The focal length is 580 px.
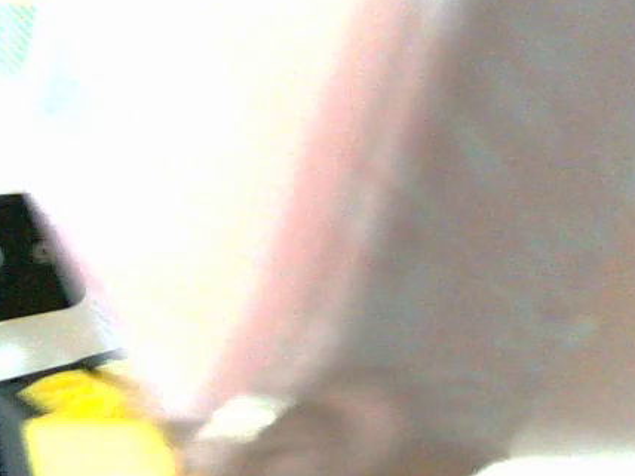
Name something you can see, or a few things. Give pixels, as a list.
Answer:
- blurred pink tin [485, 192]

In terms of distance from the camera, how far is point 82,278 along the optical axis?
0.197 meters

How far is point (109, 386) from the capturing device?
5.99 inches

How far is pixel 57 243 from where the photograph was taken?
0.190m

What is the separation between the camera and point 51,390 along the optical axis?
0.151 metres

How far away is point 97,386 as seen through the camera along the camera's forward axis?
153 mm

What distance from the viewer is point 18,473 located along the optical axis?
13.9 cm

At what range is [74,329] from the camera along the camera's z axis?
19.9 centimetres

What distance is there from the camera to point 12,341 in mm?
186
